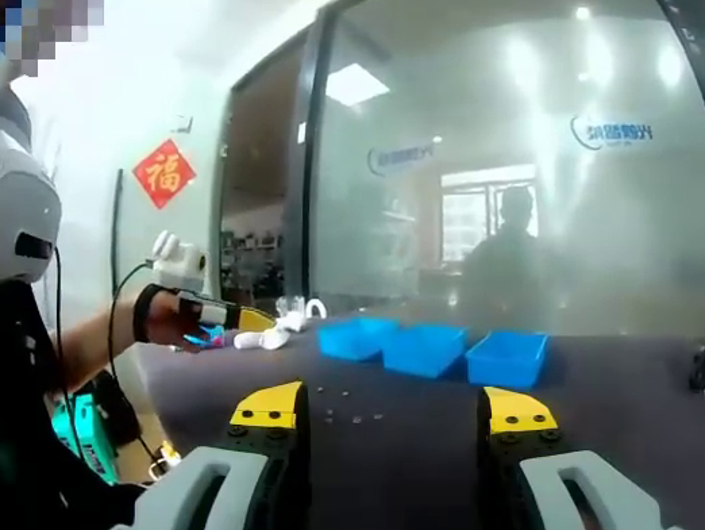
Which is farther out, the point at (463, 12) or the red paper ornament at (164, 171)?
The red paper ornament at (164, 171)
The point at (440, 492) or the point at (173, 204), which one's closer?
The point at (440, 492)
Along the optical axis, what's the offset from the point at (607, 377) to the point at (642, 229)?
11.6 centimetres
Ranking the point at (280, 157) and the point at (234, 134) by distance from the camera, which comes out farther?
The point at (234, 134)
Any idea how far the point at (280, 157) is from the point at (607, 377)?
148.4 centimetres
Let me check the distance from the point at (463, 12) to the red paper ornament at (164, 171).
176.4 centimetres
